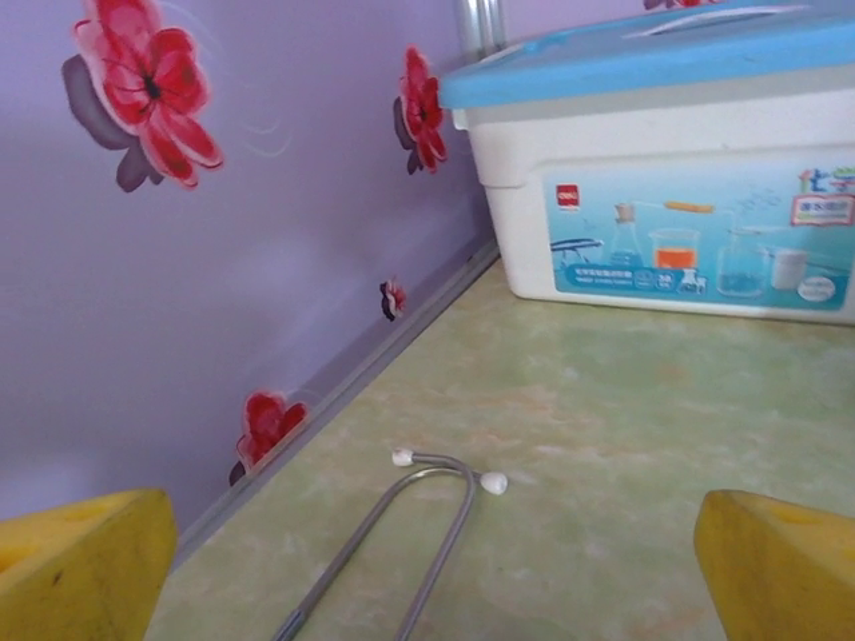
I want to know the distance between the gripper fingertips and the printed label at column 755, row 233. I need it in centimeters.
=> 31.1 cm
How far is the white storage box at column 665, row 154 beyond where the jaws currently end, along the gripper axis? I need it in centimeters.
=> 25.8 cm
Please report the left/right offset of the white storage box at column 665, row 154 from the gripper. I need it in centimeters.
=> Right by 13.8 cm
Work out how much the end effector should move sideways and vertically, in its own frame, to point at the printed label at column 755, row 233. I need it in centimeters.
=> Right by 19.5 cm / down by 3.6 cm
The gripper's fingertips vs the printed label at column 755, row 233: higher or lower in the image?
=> Lower
